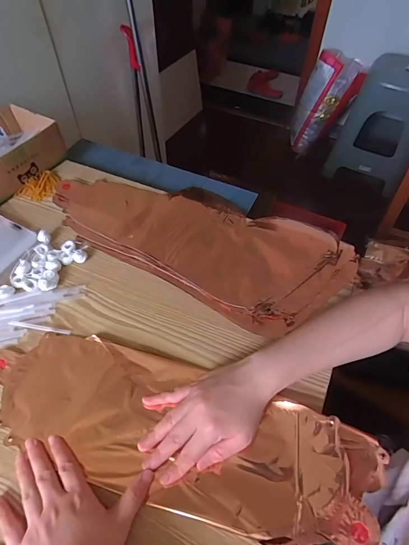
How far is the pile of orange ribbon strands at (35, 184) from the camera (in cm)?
60.0
